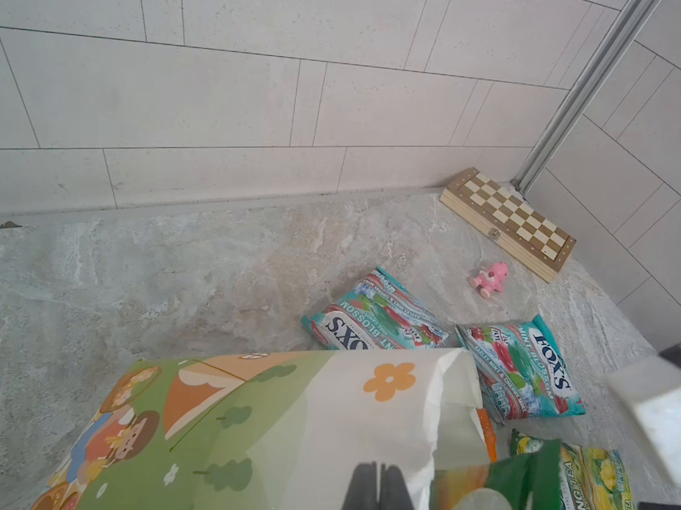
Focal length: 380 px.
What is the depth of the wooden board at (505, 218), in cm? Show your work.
Physical span ~ 24.5 cm
Endpoints: (454, 179), (564, 263)
Span in pixels = sqrt((564 - 454)**2 + (263 - 179)**2) = 138 px
Depth = focal length * physical span / span in pixels = 380 * 24.5 / 138 = 67.5 cm
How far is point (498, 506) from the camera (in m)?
0.191
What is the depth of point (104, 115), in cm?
43.7
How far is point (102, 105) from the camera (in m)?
0.429
